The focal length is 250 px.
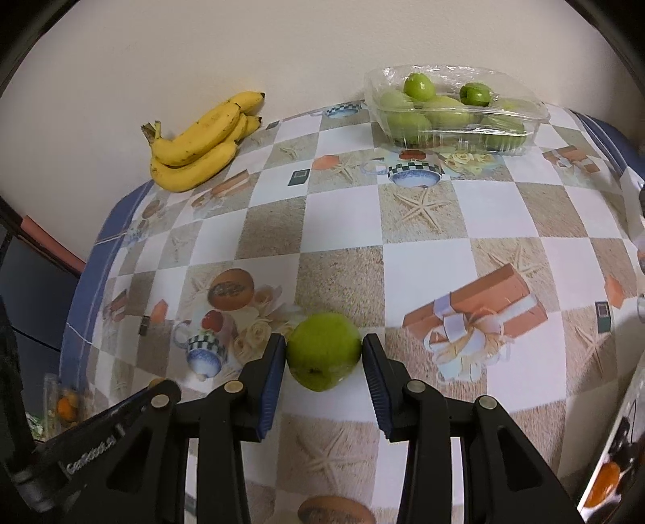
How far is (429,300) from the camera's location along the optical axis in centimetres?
15.1

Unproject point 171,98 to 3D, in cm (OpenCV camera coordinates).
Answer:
(-25.6, -30.7, 28.1)

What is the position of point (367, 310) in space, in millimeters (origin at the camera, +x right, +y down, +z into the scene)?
(31, 23, 162)

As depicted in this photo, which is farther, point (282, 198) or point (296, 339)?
point (282, 198)

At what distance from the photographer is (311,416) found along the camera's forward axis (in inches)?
5.60

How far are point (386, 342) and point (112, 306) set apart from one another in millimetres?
386

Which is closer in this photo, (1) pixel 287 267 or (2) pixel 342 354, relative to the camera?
(2) pixel 342 354

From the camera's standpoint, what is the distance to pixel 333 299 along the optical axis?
0.17 meters

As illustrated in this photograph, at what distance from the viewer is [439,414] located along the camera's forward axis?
0.197 ft

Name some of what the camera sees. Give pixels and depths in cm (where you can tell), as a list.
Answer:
- clear plastic tray (536, 117)
- green fruit (325, 351): 10.8 cm

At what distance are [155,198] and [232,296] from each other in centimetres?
33.2

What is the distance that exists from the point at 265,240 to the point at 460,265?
6.45 inches

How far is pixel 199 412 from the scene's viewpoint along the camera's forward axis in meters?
0.07

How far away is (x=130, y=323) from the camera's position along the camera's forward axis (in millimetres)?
245

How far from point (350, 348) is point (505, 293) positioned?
0.377 ft

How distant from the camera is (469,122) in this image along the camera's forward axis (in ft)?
0.53

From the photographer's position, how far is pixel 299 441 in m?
0.14
